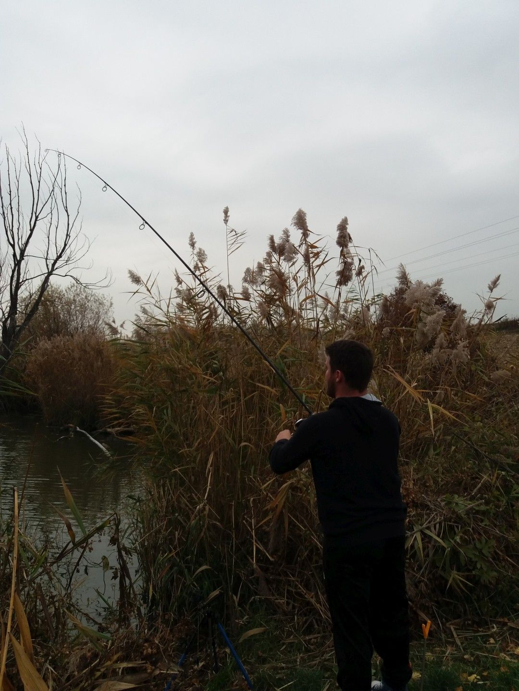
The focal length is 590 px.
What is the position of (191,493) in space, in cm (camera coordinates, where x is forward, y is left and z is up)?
(389, 45, -97)

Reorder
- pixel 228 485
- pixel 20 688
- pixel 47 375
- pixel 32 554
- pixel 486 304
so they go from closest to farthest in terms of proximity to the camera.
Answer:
pixel 20 688, pixel 32 554, pixel 228 485, pixel 486 304, pixel 47 375

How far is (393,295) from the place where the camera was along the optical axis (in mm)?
6574

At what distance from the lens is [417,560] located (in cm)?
363

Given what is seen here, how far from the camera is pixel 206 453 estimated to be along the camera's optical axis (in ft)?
12.6

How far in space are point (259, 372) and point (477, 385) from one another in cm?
194

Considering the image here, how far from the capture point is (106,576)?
5062mm

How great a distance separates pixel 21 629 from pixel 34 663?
0.38 meters

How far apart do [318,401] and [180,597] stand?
1.51m

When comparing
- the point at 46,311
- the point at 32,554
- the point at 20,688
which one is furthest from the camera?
the point at 46,311

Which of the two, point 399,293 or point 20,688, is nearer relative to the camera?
point 20,688

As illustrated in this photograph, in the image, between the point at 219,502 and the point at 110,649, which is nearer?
the point at 110,649

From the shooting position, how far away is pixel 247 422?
12.8ft

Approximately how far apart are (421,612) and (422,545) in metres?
0.41

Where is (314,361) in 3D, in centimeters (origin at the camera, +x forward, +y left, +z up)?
(420, -39, -11)

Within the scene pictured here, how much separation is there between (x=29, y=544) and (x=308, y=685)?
5.27 feet

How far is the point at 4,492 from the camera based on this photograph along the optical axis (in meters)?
3.46

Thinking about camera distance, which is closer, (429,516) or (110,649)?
(110,649)

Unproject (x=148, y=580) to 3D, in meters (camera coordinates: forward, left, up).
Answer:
(4.00, 0.75, -1.60)

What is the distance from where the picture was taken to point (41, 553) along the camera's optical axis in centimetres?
310

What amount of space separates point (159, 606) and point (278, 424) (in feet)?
4.50

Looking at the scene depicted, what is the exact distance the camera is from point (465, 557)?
11.8ft

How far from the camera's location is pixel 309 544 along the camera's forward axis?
361 cm
